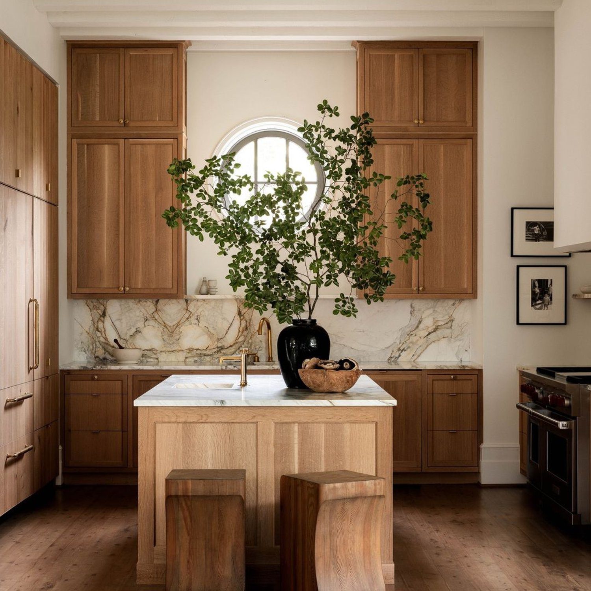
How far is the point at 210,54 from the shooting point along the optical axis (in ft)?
18.7

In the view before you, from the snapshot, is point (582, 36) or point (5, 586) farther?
point (582, 36)

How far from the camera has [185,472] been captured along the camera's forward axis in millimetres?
3092

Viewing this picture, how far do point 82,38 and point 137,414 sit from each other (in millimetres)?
2891

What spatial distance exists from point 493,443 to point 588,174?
219 cm

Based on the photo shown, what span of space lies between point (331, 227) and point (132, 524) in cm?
223

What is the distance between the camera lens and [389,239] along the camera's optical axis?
17.4ft

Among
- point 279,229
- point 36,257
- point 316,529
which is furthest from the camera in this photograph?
point 36,257

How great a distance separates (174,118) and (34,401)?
2.36 m

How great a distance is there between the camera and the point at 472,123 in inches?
210

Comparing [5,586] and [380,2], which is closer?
[5,586]

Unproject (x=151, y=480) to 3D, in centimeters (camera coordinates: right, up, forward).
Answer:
(-68, -88, 325)

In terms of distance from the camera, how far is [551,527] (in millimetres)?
4133

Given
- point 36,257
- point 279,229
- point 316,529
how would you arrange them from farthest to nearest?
point 36,257, point 279,229, point 316,529

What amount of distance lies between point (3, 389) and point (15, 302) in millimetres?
558

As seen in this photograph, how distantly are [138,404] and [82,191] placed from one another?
2.69 meters

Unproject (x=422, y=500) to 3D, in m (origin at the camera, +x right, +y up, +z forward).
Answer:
(0.89, -1.43, 4.79)

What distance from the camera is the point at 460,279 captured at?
17.6 ft

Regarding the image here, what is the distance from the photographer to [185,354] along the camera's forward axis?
5652 mm

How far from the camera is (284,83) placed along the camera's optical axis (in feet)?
18.8

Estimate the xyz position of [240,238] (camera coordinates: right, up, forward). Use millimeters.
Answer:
(-295, 303, 3648)

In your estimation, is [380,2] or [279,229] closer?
[279,229]

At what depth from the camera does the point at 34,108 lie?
4621 mm
